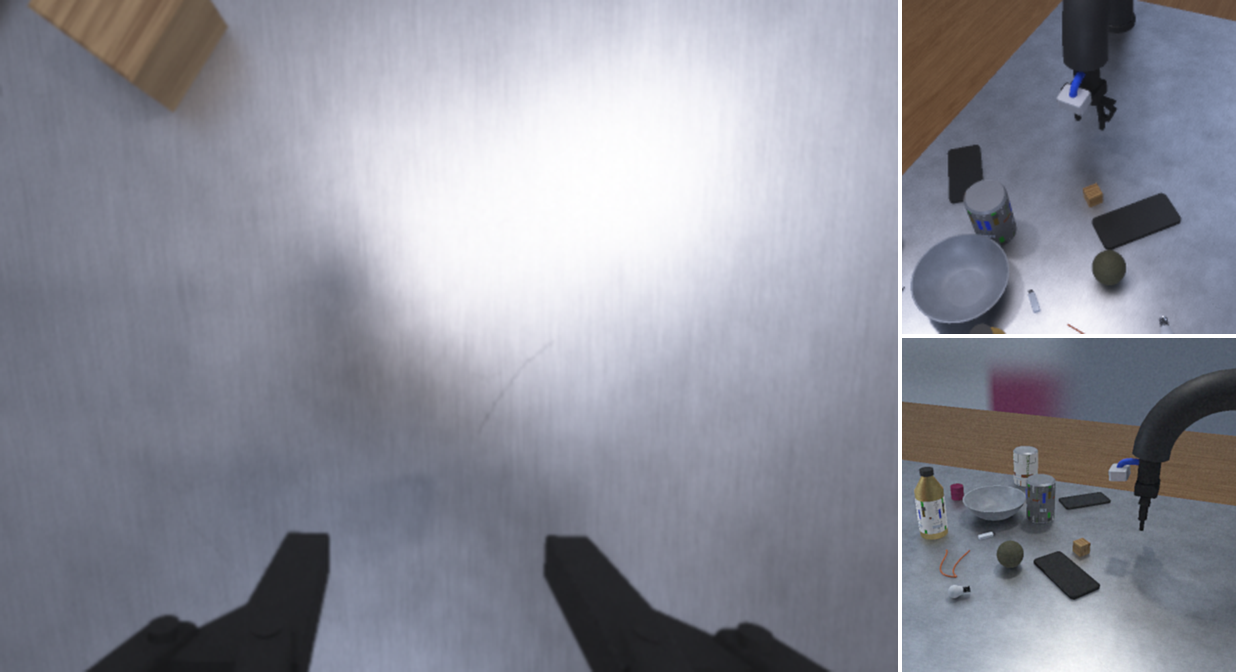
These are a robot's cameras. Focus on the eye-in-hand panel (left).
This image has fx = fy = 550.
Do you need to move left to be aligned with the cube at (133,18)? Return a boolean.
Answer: true
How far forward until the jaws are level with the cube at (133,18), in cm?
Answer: approx. 2.7 cm
